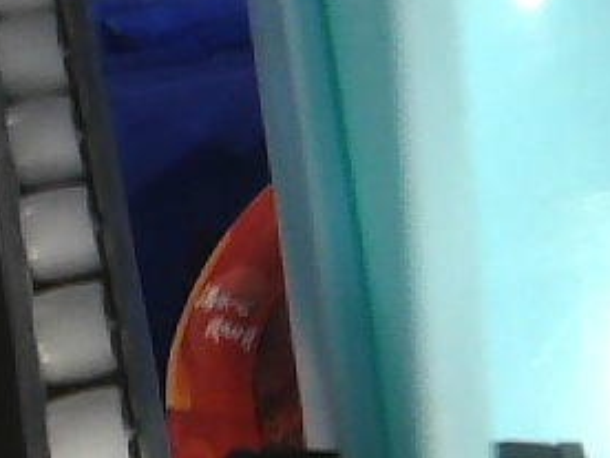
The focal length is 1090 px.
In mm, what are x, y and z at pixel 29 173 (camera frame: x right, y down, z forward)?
(-92, -19, 376)

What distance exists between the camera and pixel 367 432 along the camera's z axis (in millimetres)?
86

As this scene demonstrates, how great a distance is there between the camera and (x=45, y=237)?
0.366 m

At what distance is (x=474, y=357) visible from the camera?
76 mm

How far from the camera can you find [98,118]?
15.19 inches

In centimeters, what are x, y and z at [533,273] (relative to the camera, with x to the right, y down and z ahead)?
(3.9, 0.8, 18.5)

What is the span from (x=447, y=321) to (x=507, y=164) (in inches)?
4.44

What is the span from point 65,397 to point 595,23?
0.218 metres

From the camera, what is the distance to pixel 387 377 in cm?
8.3

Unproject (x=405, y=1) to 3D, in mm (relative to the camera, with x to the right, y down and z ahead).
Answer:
(7, -16, 77)

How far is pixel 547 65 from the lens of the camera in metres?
0.183

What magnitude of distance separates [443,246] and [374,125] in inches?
0.59

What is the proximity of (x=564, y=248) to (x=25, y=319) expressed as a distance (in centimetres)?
21.2

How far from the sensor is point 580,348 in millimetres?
186

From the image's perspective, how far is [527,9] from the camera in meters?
0.182

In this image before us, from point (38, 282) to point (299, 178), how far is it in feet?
0.867

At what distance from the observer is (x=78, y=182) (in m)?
0.375

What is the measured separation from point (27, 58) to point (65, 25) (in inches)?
0.75
